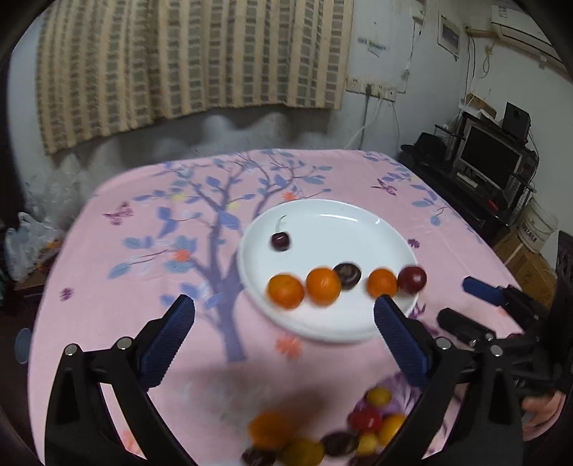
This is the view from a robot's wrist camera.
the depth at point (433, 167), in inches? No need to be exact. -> 37 in
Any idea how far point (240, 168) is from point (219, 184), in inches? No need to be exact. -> 3 in
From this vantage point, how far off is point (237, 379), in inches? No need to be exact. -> 7 in
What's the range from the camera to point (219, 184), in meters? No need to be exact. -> 0.44 m
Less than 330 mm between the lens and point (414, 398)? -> yep
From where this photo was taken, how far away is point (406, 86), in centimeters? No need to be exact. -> 91 cm
